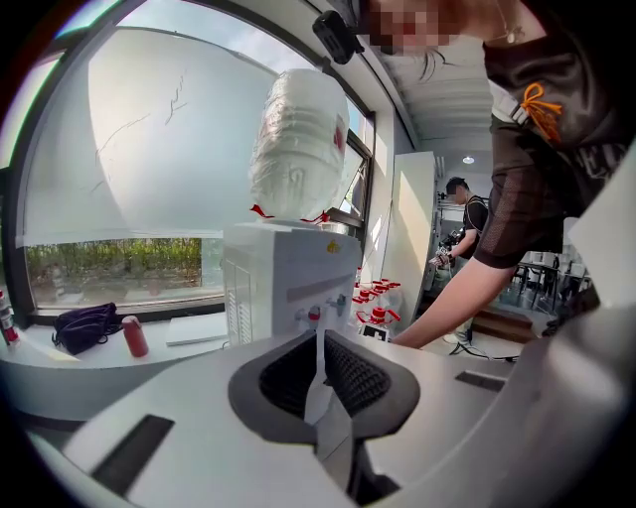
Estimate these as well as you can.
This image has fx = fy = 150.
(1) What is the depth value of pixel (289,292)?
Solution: 9.7 in.
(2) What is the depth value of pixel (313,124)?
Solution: 10.9 in.
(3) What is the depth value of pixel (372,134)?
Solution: 57.7 in.
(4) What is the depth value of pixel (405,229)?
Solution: 52.7 in.
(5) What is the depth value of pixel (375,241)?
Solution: 61.6 in.
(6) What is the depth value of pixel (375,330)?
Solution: 12.4 in.
